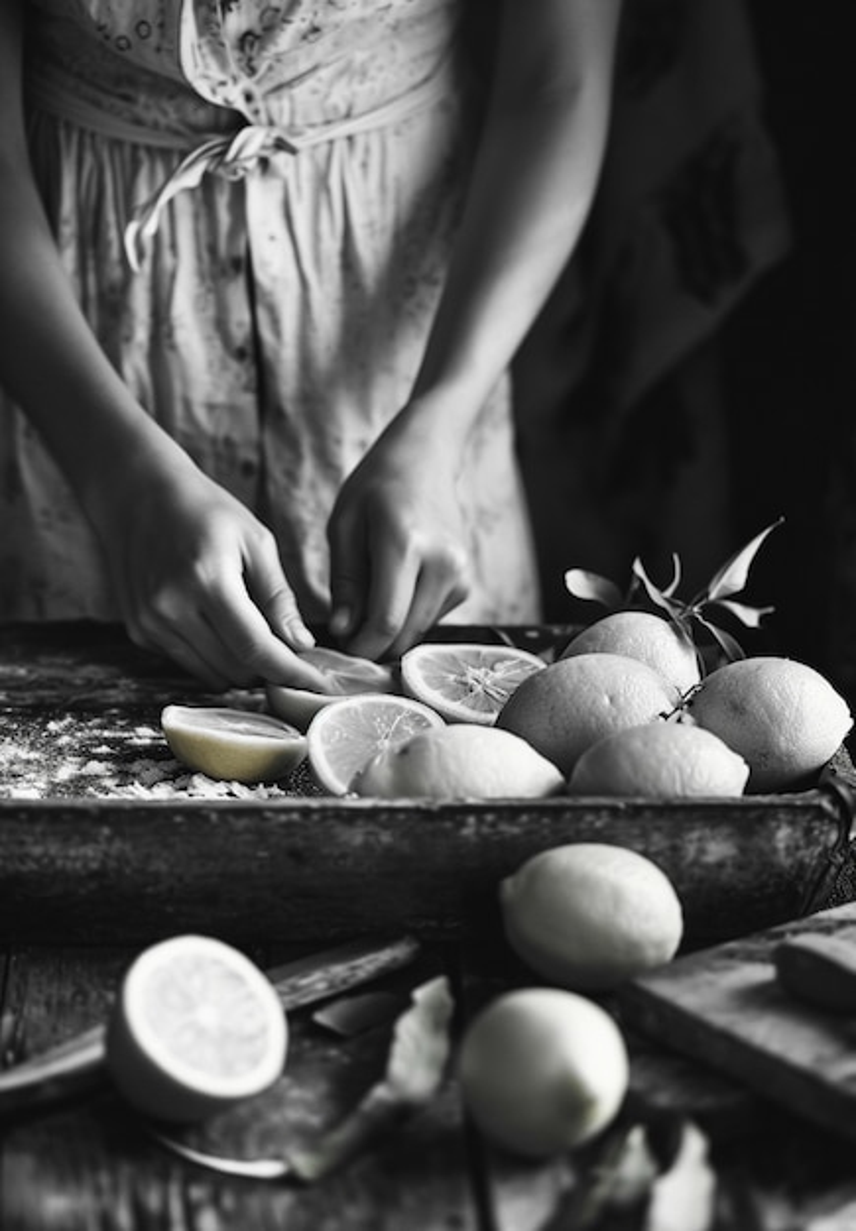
[request] how big is the lemon located at (461, 767) lengthwise
Answer in cm. Answer in a sentence.
[reply] Taking its longest dimension, the lemon located at (461, 767) measures about 7.6 centimeters.
[request] the lemon slice located at (193, 1031) how wide
Answer in cm. Answer in a sentence.
[reply] In reality, the lemon slice located at (193, 1031) is 6.2 centimeters wide.
[request] How far would I have to move to get from the lemon slice located at (193, 1031) to the apron tie located at (193, 174) in a straight line? Answer in cm. Answer in a sentence.
[reply] The actual distance between the lemon slice located at (193, 1031) and the apron tie located at (193, 174) is close to 55.4 centimeters.
[request] depth of the lemon slice located at (193, 1031)
Answer in cm. Answer in a sentence.
[reply] The z-distance from the camera to the lemon slice located at (193, 1031) is 82.2 centimeters.
[request] Which sits closer to the camera, the lemon located at (461, 767) or the apron tie located at (193, 174), in this frame? Answer in a sentence.
[reply] The nearer to the camera, of the lemon located at (461, 767) and the apron tie located at (193, 174), is the lemon.
